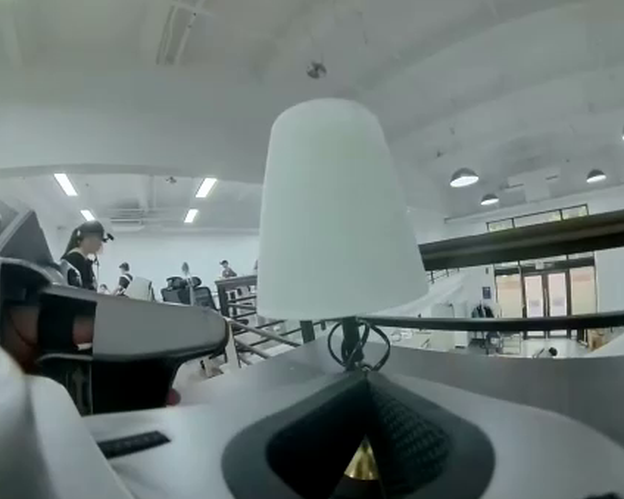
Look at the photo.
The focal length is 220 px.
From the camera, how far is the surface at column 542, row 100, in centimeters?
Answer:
195.4 centimeters
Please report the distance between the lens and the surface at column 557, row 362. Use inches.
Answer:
8.3 inches
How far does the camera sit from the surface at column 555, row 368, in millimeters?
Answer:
199 millimeters
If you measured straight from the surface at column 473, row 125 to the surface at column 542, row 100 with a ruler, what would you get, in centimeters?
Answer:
128.9 centimeters
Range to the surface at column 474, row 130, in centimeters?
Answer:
306.4 centimeters
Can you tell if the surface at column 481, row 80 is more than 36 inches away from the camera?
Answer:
Yes
